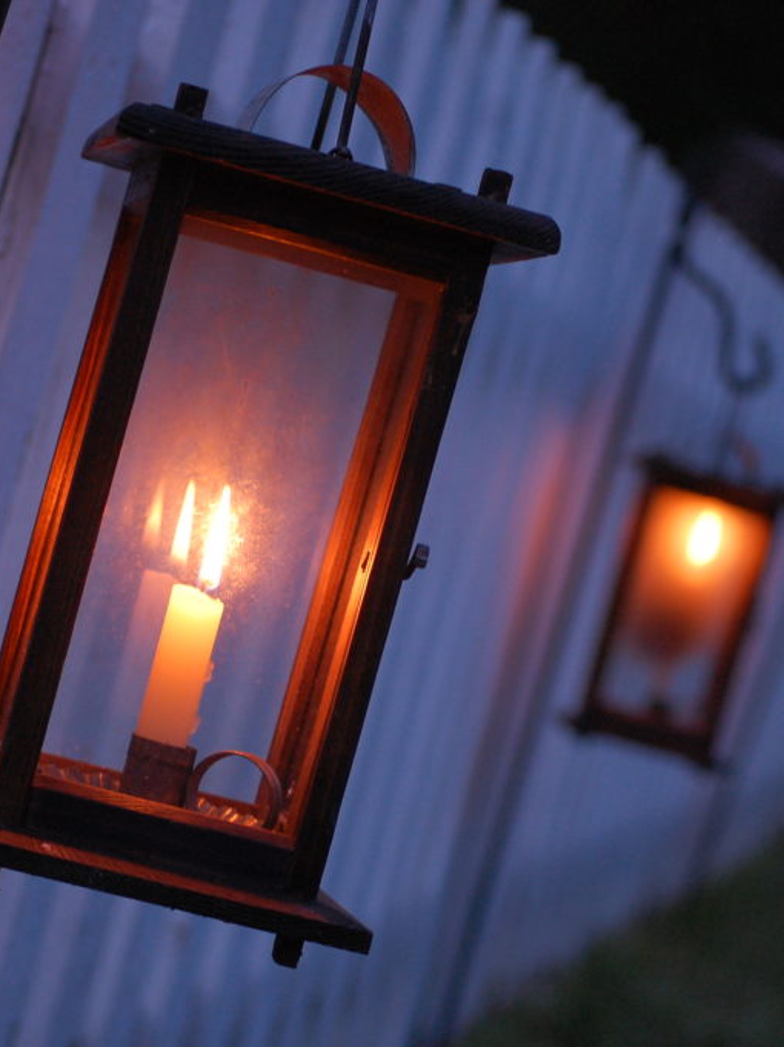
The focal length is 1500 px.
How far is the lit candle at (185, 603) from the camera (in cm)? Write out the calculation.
Edges: (226, 485), (160, 743)
True size ≈ 24.3 cm
Size in the image = √((226 − 160)² + (743 − 485)²) = 266 px
Distance from the camera = focal length × true size / size in the image = 1500 × 24.3 / 266 = 137.0 cm
